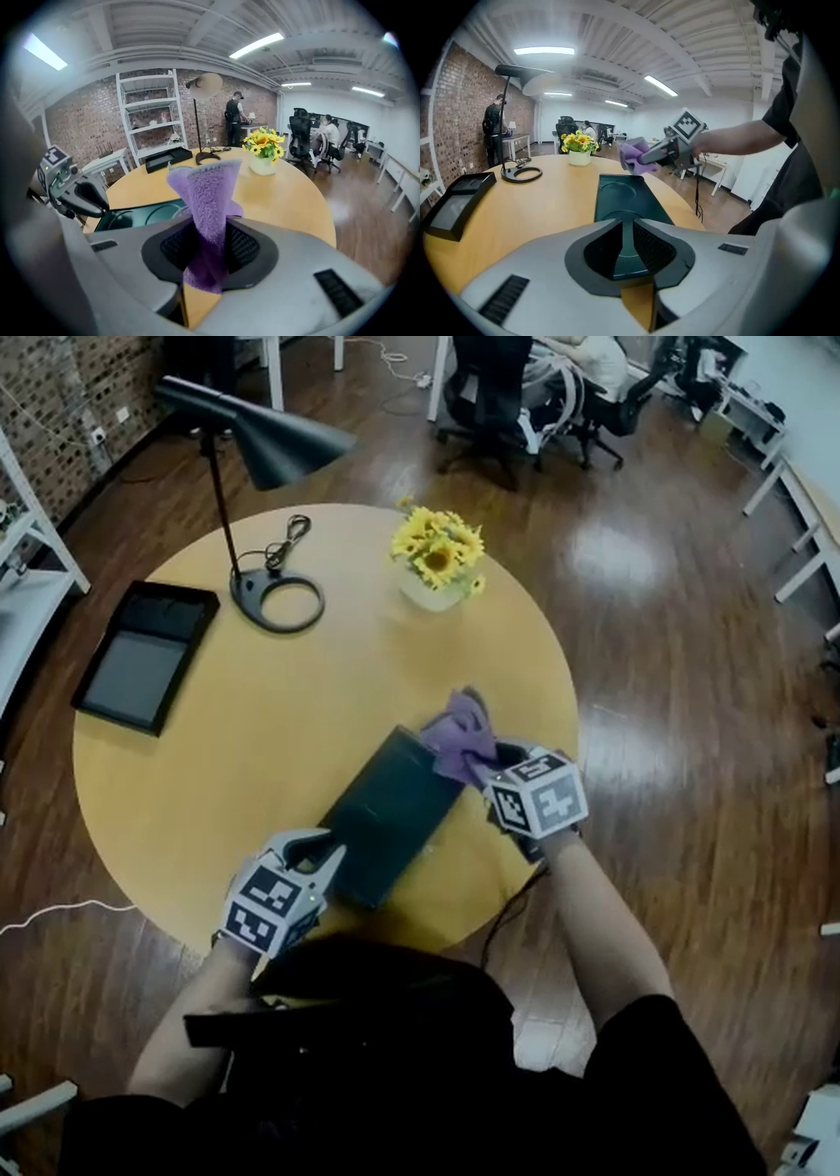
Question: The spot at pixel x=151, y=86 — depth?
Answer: 1.56 m

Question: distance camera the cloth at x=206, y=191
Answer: 0.08 m

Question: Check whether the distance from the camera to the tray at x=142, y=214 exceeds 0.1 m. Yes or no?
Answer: yes

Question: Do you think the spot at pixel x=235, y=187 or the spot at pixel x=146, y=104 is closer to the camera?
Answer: the spot at pixel x=235, y=187

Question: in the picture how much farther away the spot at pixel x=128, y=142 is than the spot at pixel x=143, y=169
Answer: 0.71 m

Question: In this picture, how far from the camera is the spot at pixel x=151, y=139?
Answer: 2.06 m

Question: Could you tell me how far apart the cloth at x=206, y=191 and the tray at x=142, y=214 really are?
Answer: 0.20 m

